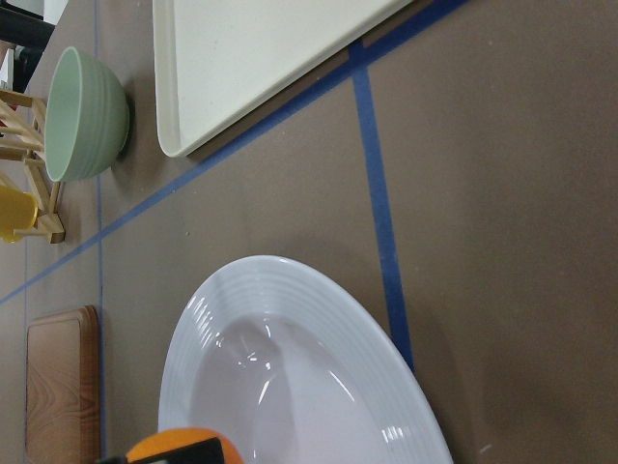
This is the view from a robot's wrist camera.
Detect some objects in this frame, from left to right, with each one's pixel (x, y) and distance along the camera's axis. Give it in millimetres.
- yellow cup: [18, 210]; 614 mm
- wooden dish rack: [22, 142]; 601 mm
- wooden cutting board: [63, 424]; 532 mm
- green bowl: [87, 126]; 405 mm
- white tray: [216, 61]; 330 mm
- white oval plate: [270, 355]; 245 mm

